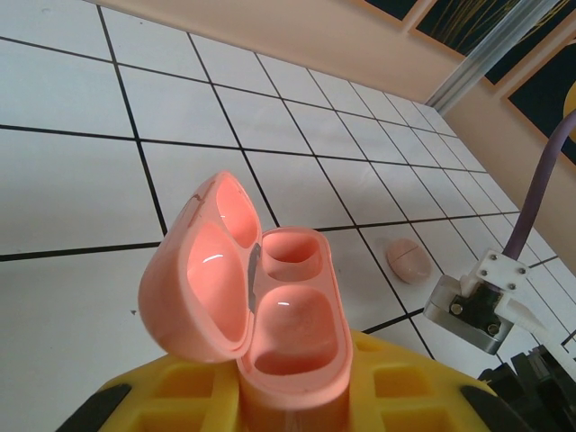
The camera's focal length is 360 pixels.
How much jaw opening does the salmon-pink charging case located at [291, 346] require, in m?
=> 0.041 m.
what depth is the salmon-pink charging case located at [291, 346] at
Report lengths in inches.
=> 2.8 in.
